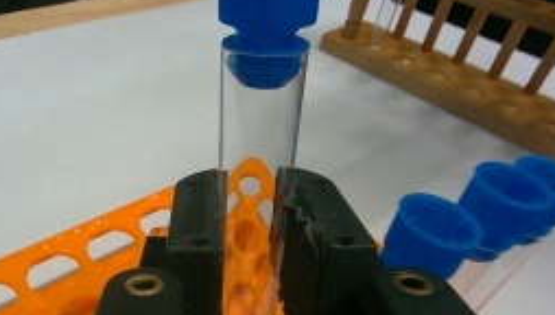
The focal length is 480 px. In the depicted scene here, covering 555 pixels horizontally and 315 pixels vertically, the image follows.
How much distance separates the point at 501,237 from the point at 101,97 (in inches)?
11.32

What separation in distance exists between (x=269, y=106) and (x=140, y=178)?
0.212 m

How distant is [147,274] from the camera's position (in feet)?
0.230

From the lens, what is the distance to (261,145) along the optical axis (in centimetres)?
7.6

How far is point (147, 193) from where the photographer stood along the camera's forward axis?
261 millimetres

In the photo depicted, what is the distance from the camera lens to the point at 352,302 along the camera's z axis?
78 millimetres

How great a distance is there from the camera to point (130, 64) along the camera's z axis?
37.5cm

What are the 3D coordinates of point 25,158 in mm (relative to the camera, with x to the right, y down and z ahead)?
(-149, 0, 264)

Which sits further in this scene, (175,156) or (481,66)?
(481,66)

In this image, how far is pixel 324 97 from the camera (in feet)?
1.270

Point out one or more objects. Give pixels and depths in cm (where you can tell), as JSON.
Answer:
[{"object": "wooden rack", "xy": [483, 53]}, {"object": "clear test tube", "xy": [252, 228]}, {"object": "blue cap", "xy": [272, 1], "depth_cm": 6.6}]

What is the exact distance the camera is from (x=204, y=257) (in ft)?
0.244

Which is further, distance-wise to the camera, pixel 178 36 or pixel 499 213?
pixel 178 36

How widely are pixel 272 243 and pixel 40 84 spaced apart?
0.307 meters

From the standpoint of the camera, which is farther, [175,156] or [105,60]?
[105,60]

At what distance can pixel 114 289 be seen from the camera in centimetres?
6.6

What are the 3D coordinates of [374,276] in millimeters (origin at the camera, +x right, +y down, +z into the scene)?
(15, 19, 76)

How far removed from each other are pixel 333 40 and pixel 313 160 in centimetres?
17.1
